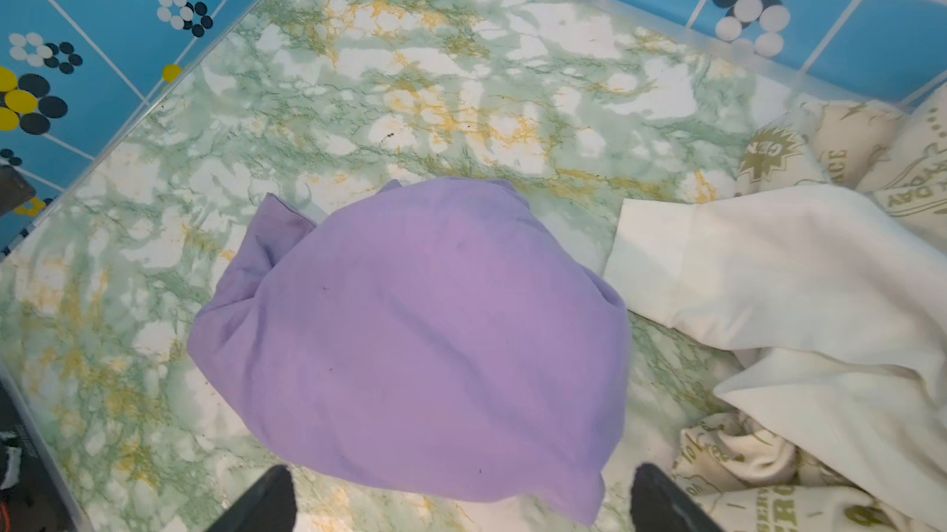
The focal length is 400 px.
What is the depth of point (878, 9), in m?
0.34
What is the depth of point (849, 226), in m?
0.25
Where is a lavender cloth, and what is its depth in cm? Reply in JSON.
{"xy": [407, 340], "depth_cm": 28.8}
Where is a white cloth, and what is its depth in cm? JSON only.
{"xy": [792, 274], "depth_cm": 27.5}
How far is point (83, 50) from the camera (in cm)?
51.5
